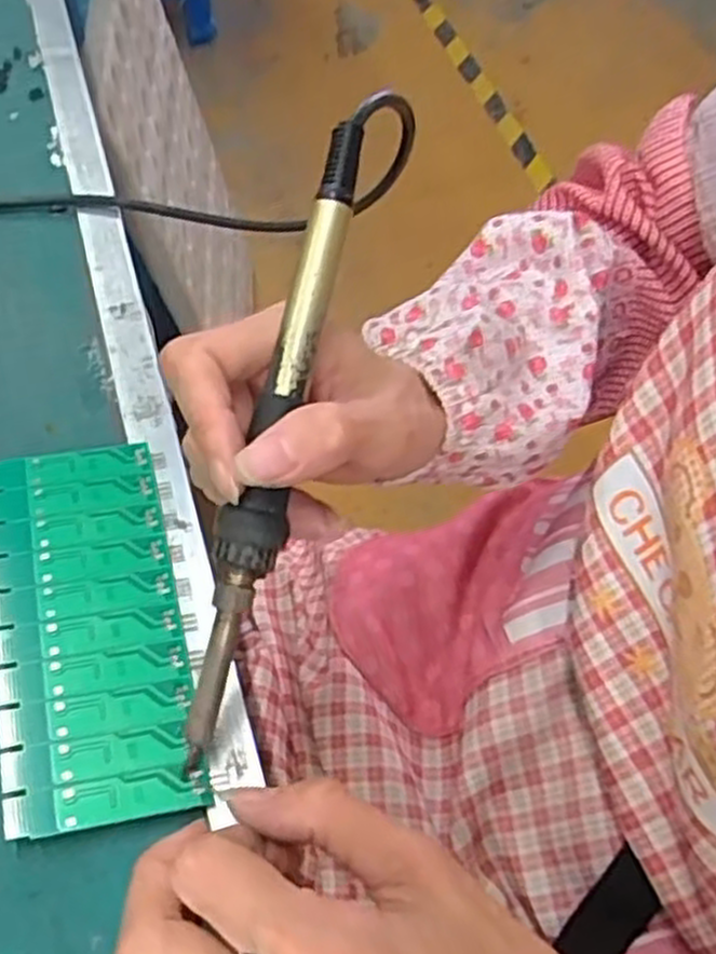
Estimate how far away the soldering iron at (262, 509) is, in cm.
26.4
